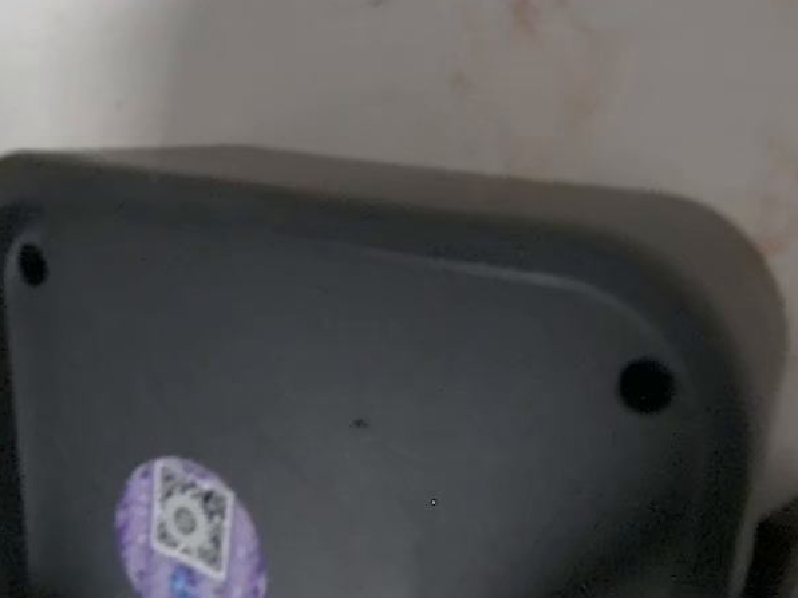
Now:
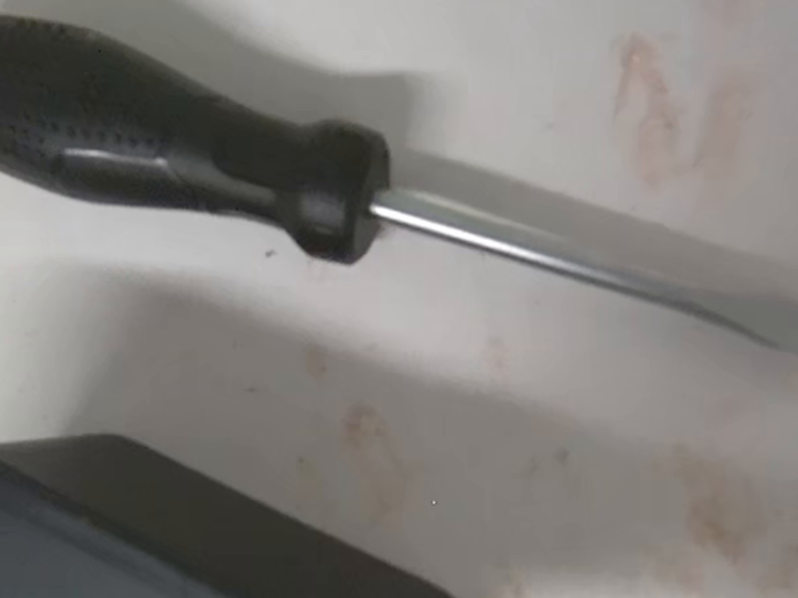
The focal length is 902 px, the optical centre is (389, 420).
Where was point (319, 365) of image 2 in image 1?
out of view
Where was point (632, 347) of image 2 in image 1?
out of view
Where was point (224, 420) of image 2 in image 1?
[350, 61]
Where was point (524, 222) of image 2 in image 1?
out of view
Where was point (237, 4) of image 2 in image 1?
out of view
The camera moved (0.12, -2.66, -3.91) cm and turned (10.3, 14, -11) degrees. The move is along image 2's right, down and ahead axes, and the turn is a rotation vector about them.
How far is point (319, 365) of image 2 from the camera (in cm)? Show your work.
In image 1: out of view, so can't triangulate
Estimated depth ≈ 16.0 cm
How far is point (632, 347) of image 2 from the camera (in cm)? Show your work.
In image 1: out of view, so can't triangulate
Estimated depth ≈ 14.6 cm
